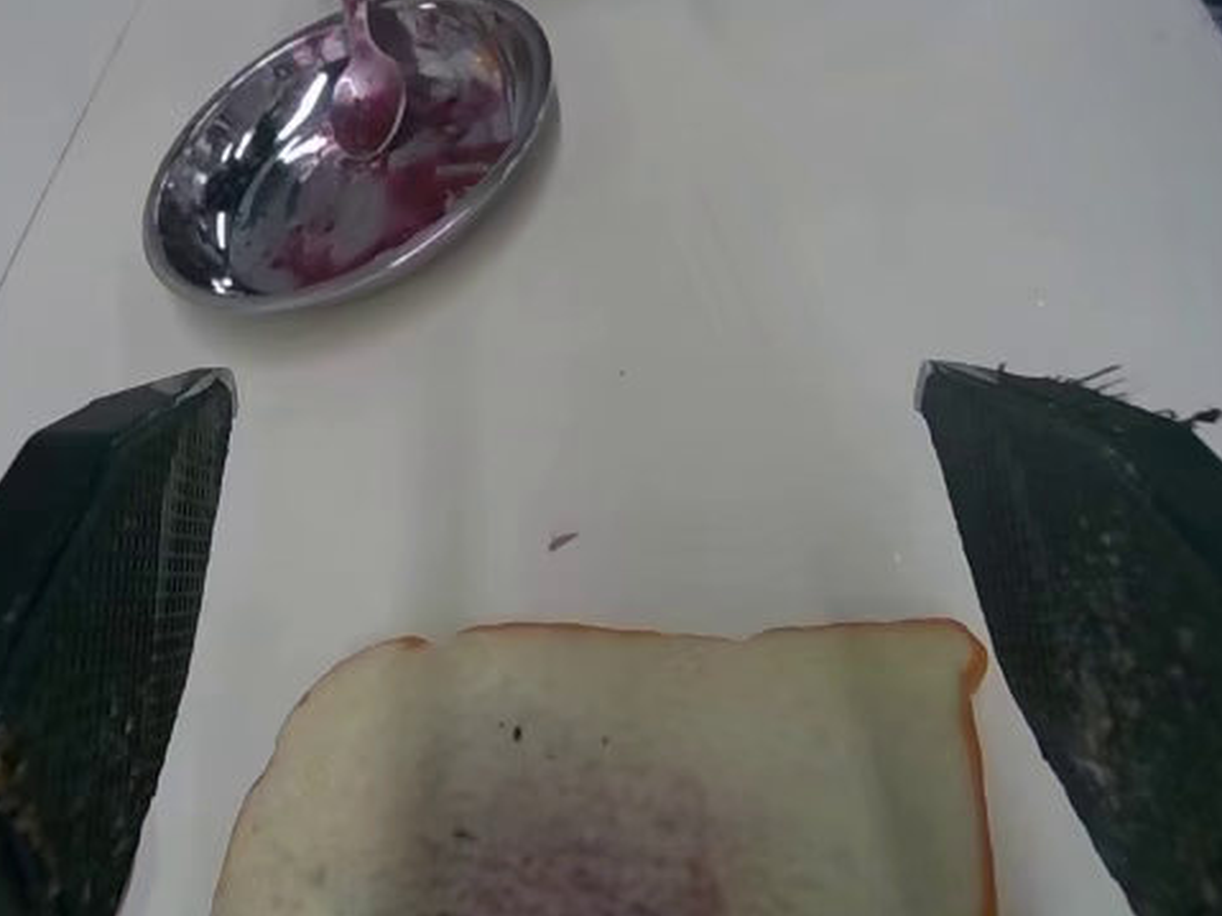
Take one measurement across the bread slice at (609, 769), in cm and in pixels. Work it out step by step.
Real size ~ 13.2 cm
Endpoints: (269, 769), (980, 769)
Apparent size = 980 - 269 = 711 px
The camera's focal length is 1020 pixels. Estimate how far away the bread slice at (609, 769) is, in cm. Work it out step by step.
Depth = focal length * real size / apparent size = 1020 * 13.2 / 711 = 18.9 cm
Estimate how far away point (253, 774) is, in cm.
22.3
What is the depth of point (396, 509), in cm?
25.2
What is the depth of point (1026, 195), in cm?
24.1
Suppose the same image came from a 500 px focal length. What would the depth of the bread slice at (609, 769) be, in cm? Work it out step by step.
Depth = focal length * real size / apparent size = 500 * 13.2 / 711 = 9.3 cm
